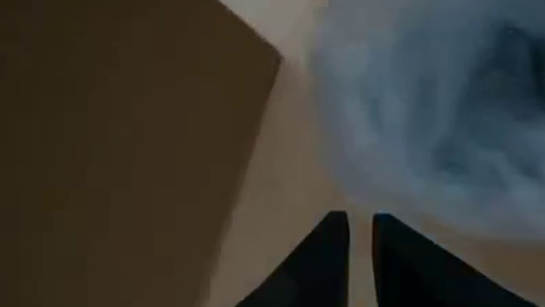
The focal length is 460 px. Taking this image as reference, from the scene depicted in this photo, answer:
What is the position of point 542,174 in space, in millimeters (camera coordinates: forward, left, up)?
(230, -145, -11)

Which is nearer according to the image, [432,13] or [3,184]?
[3,184]

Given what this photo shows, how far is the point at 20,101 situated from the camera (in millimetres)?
190

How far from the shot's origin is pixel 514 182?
0.774 feet

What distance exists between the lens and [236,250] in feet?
1.04

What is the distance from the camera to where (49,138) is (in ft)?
0.66

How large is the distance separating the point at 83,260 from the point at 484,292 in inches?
8.14

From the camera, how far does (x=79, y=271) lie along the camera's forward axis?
22.8 cm

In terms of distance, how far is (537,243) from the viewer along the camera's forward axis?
0.23m

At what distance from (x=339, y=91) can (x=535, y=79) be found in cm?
11.9

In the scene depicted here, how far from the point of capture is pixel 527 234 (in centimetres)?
22.8

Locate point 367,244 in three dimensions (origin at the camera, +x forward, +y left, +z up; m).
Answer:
(0.272, -0.058, -0.055)

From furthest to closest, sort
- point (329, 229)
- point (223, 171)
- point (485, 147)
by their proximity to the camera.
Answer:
point (223, 171)
point (485, 147)
point (329, 229)

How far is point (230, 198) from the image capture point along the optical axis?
316mm

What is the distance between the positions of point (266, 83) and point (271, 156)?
5.2cm

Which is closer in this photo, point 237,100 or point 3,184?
point 3,184

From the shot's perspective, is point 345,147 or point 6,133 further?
point 345,147

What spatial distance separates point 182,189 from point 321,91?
0.371ft

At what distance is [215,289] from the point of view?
0.32 m

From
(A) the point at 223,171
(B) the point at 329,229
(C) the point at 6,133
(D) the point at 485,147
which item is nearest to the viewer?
(B) the point at 329,229

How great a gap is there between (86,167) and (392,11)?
208mm

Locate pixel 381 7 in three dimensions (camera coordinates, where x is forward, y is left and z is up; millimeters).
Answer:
(299, -74, 98)
